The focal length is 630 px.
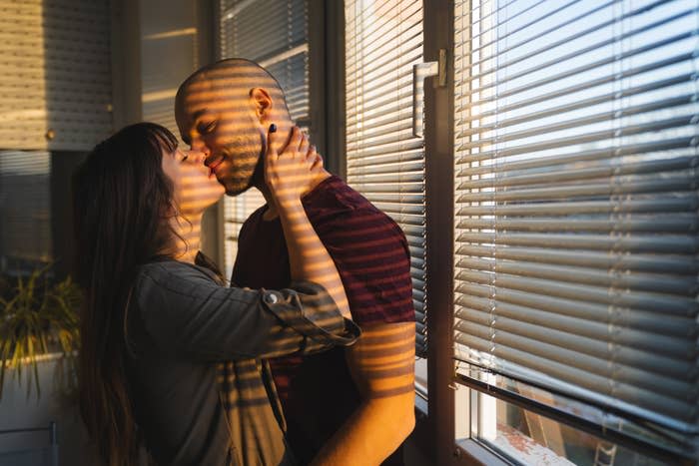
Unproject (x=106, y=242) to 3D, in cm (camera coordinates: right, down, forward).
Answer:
(-44, 2, 114)

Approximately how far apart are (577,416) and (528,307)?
21 centimetres

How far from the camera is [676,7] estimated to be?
2.91 feet

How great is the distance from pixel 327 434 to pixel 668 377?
640 mm

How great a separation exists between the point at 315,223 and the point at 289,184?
0.09m

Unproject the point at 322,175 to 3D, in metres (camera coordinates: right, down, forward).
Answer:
(-0.06, -0.12, 1.32)

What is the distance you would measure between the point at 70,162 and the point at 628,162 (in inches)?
132

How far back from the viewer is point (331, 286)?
3.64 ft

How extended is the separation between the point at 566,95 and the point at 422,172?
543 mm

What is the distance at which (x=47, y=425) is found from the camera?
2.71 metres

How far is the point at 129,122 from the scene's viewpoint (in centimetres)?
351

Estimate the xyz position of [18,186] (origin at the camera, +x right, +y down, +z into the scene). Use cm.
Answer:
(-187, -26, 354)

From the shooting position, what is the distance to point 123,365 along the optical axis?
1155 millimetres

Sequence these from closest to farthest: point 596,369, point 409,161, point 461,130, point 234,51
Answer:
point 596,369, point 461,130, point 409,161, point 234,51

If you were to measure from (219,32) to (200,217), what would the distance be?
2043mm

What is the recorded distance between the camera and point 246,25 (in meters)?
2.79

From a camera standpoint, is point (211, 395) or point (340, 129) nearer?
point (211, 395)

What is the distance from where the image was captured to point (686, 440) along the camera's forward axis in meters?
0.88

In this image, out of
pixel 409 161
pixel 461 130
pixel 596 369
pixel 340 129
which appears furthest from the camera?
pixel 340 129

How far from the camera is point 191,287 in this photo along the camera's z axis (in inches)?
41.8

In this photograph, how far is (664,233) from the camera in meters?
0.90

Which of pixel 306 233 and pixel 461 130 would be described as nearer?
pixel 306 233
